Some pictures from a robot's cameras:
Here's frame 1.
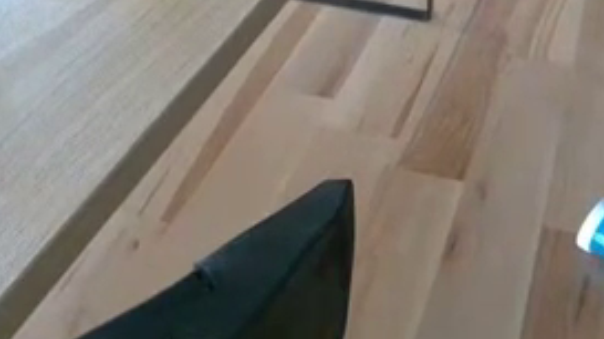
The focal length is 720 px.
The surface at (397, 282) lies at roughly 34 cm from the camera.
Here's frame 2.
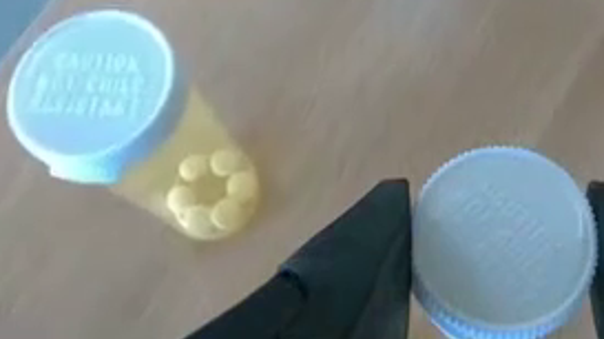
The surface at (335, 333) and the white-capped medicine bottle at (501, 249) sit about 4 cm from each other.
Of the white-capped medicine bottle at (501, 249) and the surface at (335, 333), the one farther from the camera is the white-capped medicine bottle at (501, 249).
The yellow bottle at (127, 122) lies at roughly 12 cm from the camera.
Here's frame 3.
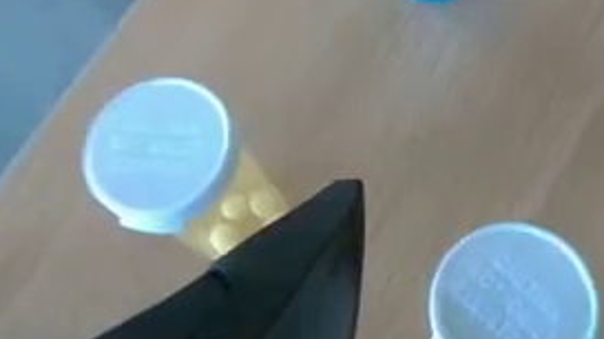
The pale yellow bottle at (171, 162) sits 13 cm from the camera.
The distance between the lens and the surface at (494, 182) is 18 cm.
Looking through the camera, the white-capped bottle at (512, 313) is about 11 cm away.
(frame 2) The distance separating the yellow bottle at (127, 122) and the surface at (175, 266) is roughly 6 cm.
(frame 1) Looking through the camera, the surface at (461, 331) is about 32 cm away.
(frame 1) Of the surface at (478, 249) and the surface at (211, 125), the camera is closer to the surface at (478, 249).
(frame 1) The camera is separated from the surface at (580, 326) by 31 cm.
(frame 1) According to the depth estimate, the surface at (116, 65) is 23 cm from the camera.
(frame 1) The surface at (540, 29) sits 47 cm from the camera.
